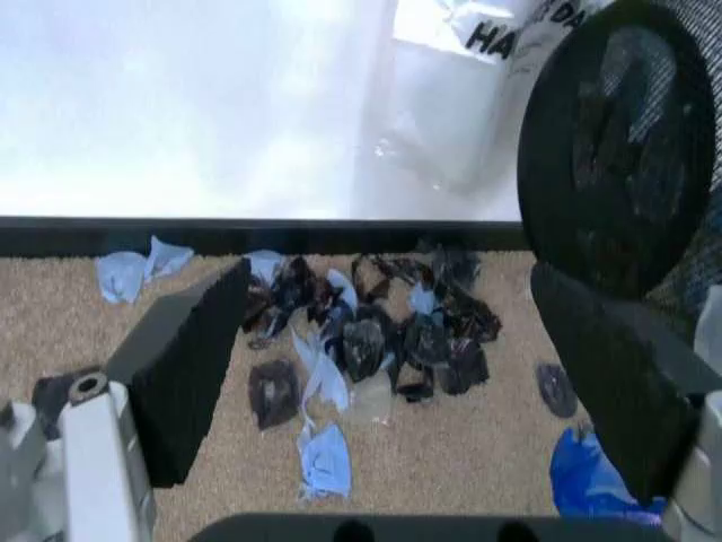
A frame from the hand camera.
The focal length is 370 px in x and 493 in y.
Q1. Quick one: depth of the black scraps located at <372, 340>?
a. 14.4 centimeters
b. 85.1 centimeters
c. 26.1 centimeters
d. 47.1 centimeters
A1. d

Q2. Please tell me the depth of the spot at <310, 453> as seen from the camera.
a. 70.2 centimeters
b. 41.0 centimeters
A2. b

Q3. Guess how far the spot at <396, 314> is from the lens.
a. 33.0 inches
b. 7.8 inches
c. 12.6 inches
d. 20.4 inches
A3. d

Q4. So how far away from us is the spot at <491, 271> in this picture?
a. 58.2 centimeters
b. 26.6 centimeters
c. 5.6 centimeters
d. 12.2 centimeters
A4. a

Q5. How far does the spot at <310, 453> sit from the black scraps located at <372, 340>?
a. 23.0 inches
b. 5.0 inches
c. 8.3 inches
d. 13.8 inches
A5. b

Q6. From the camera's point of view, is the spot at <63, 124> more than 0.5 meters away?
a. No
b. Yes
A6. a

